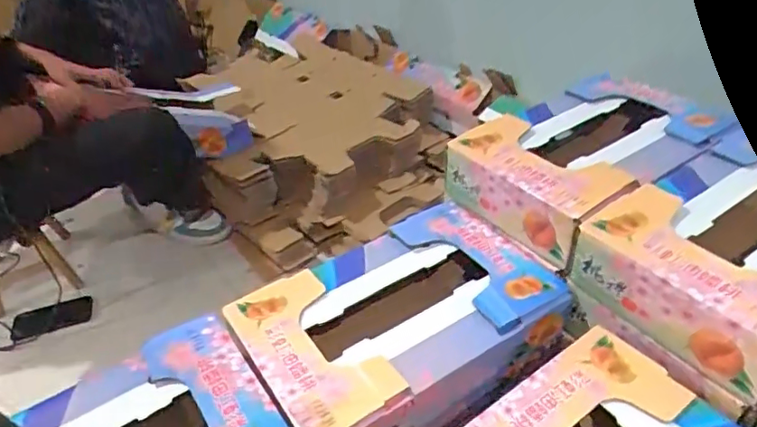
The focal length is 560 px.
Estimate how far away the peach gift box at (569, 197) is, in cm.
89.1
